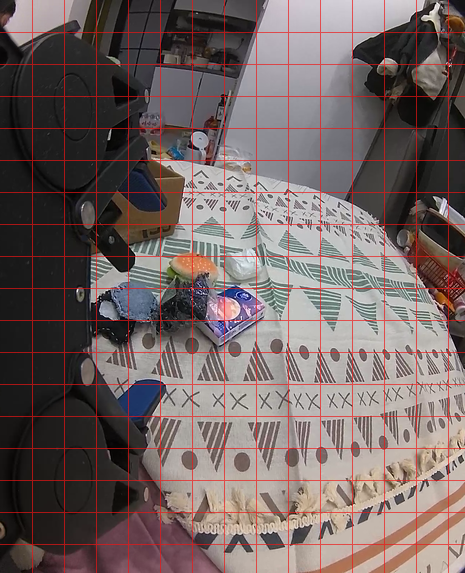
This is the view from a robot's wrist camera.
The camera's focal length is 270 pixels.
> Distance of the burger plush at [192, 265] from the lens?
~0.311 meters.
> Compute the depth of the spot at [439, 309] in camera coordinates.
~0.483 meters.
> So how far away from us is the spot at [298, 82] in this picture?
~1.121 meters.
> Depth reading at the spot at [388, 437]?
~0.242 meters.
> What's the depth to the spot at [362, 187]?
~1.509 meters.
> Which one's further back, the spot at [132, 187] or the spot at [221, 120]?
The spot at [221, 120].
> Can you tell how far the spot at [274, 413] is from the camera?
~0.237 meters.
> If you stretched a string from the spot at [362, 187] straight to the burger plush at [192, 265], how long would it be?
~1.651 meters.
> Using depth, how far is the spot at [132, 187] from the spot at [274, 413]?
~0.224 meters.
